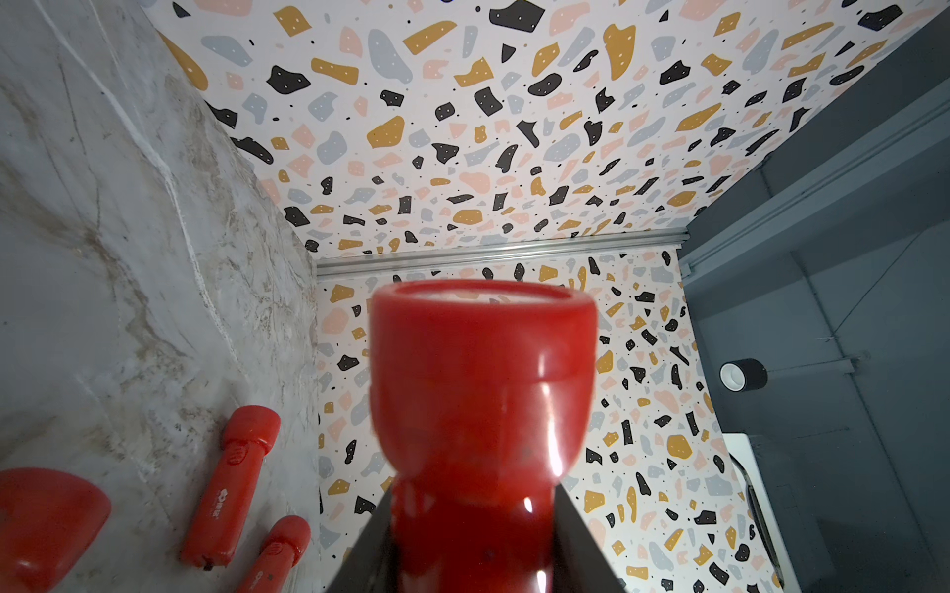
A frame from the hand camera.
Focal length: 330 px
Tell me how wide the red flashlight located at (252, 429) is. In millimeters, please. Somewhere near 36 mm.
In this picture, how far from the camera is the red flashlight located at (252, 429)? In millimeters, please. 315 mm, roughly.
